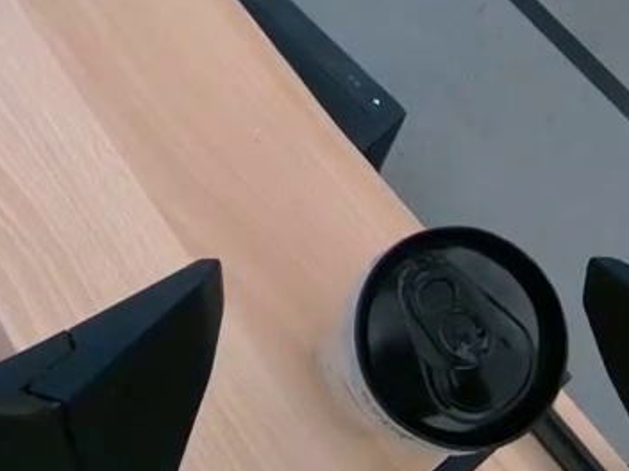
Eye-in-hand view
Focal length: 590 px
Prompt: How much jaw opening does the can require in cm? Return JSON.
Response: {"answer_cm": 5.4}

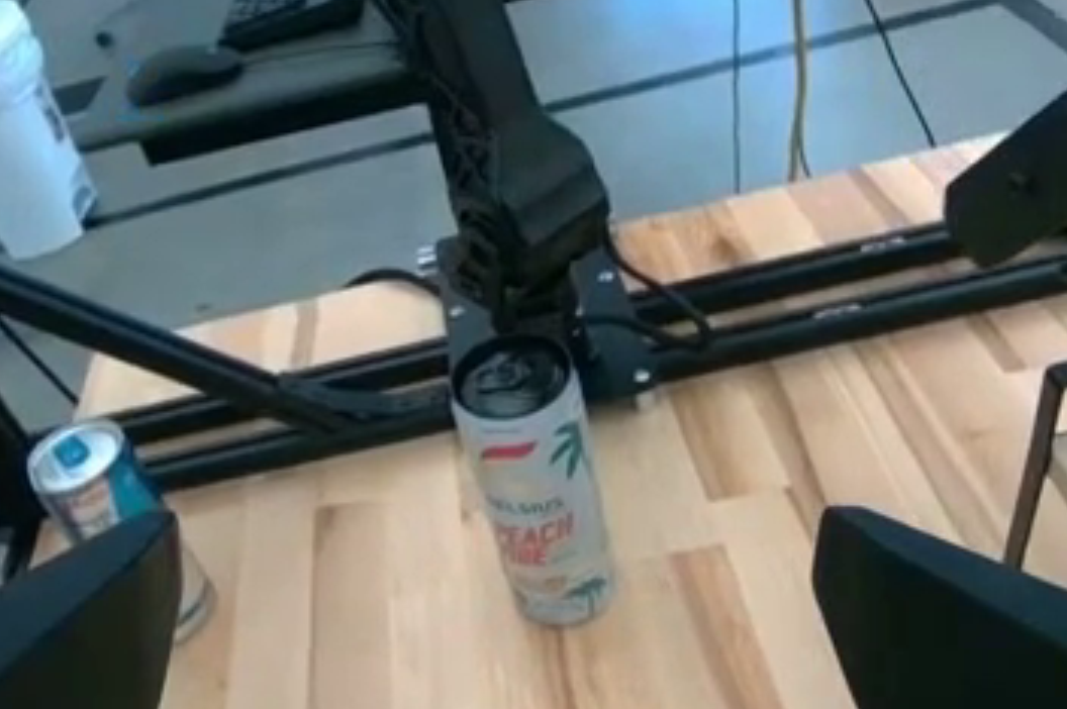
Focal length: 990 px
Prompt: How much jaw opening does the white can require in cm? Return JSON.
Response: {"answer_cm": 5.2}

